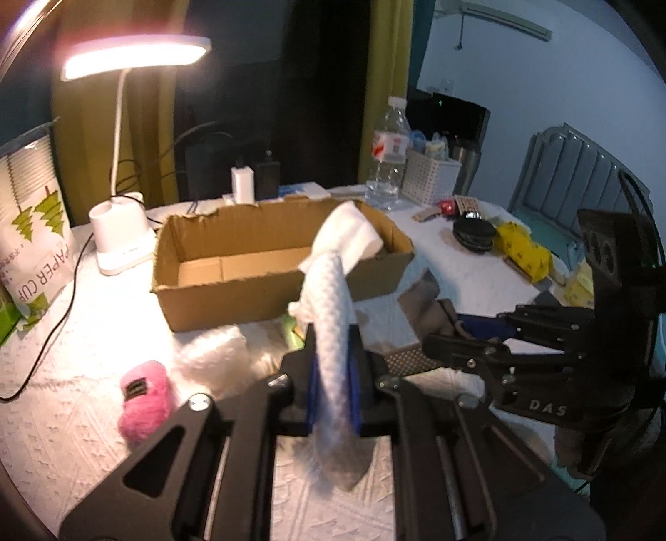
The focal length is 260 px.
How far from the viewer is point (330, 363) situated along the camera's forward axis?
3.65 inches

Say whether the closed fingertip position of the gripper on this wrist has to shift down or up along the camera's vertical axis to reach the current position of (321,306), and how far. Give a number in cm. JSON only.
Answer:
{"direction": "up", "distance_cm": 1.9}

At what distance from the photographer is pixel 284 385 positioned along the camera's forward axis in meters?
0.08

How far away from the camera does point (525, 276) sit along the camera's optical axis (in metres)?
0.36

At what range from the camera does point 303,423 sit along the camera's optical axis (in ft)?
0.22

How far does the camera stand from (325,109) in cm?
82.5

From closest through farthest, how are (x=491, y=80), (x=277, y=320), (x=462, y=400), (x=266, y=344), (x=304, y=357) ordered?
1. (x=462, y=400)
2. (x=304, y=357)
3. (x=266, y=344)
4. (x=277, y=320)
5. (x=491, y=80)

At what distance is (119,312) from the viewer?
0.21m

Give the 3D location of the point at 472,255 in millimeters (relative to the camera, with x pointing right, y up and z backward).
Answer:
(250, 25, -400)

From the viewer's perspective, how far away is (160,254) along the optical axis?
0.692 ft

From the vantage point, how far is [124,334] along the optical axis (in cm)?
19.2

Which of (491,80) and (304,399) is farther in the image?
(491,80)

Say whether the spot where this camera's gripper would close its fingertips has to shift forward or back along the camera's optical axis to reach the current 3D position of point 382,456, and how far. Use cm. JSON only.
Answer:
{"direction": "forward", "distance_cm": 2.2}

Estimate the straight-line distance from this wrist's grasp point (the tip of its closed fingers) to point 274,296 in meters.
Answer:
0.10

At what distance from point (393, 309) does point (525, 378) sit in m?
0.19

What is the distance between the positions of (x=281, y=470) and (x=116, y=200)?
1.266ft

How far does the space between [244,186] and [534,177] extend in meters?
2.20

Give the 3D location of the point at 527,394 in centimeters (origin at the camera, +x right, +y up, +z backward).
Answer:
(8.8, -5.6, -7.8)

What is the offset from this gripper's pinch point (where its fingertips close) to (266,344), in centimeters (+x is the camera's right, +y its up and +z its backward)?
(-5.9, -3.5, -9.4)

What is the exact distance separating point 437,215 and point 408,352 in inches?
16.42

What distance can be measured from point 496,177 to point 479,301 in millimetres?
1980

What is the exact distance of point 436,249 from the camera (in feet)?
1.31

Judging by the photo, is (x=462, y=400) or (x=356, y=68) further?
(x=356, y=68)

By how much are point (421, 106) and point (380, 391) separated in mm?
1916

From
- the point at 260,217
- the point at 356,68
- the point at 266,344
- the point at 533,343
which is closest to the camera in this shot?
the point at 533,343

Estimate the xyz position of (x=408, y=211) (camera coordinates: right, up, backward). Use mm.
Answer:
(162, 122, -506)
